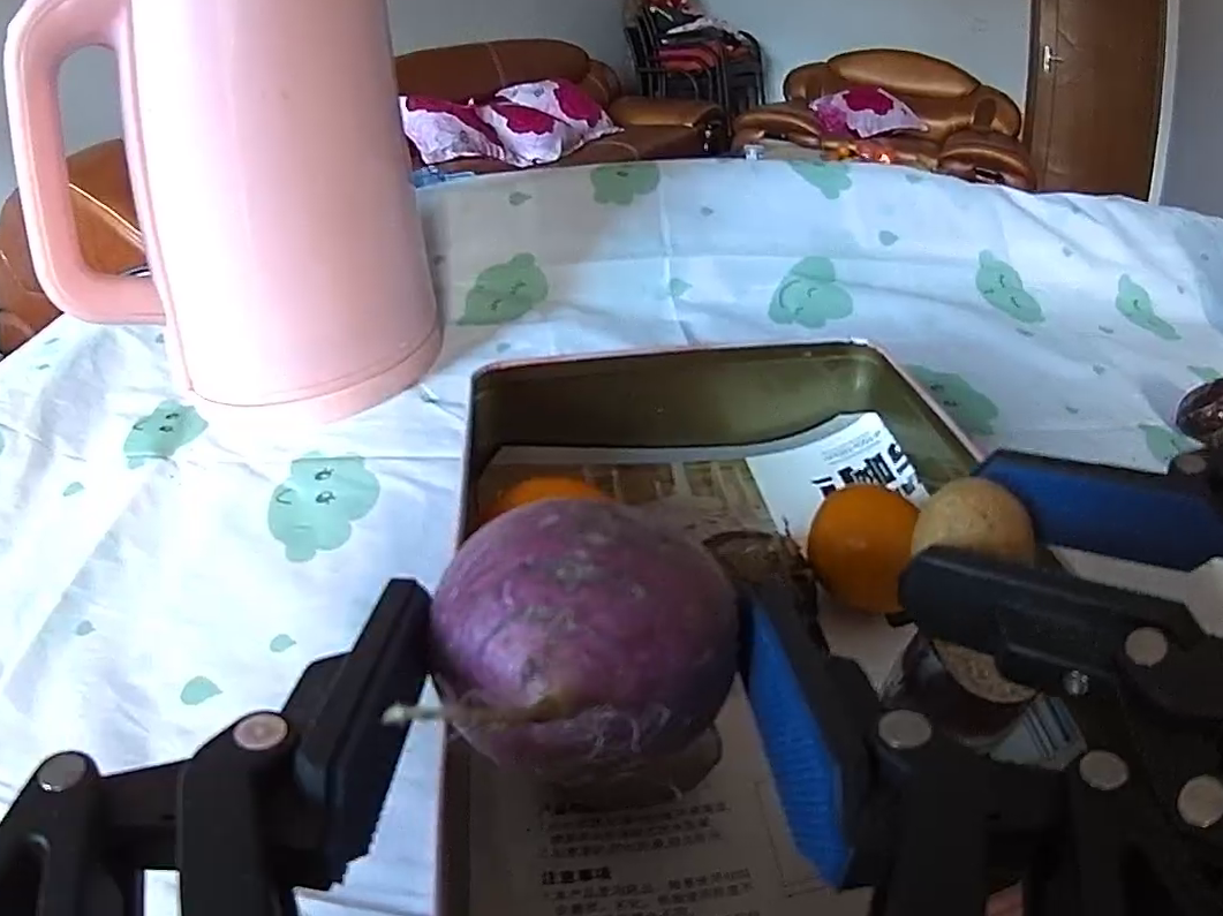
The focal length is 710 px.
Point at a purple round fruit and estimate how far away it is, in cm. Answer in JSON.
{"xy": [584, 628], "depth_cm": 9.3}
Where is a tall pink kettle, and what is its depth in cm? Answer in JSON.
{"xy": [284, 280], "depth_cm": 27.8}
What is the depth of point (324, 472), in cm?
26.8
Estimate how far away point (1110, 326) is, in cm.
36.2
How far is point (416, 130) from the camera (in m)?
2.278
